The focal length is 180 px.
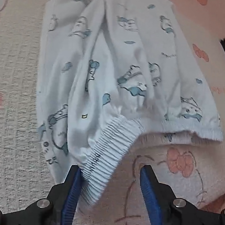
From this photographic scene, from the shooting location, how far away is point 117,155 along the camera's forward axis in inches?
4.31

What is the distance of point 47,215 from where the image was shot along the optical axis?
0.214 ft

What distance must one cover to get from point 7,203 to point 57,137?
7.5cm

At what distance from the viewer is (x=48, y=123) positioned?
0.422 feet

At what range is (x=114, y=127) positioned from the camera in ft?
0.380

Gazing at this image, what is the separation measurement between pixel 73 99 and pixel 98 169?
56mm

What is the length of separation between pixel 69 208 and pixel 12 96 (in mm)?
122

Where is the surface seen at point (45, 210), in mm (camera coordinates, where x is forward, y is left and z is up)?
(66, 31, -44)

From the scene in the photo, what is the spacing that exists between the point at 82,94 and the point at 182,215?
0.106m

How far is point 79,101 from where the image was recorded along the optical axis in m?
0.129

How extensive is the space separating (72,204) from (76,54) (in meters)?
0.122

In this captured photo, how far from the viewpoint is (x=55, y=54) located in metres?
0.154

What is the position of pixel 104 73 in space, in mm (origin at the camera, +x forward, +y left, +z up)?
(138, 6, 31)

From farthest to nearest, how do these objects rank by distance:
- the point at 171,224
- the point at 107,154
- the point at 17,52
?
the point at 17,52 → the point at 107,154 → the point at 171,224

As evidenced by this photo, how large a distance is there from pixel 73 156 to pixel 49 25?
0.455ft

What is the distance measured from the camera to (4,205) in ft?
0.362

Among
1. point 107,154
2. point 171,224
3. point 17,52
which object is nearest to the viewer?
point 171,224

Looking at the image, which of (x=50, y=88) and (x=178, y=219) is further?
(x=50, y=88)

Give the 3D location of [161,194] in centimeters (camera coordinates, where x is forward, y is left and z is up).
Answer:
(8.2, -2.6, -4.2)

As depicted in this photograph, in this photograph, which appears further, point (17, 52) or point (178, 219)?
point (17, 52)

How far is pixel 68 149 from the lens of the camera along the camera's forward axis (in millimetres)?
124

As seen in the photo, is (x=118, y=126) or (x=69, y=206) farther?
(x=118, y=126)

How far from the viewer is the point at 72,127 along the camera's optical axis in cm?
12.0
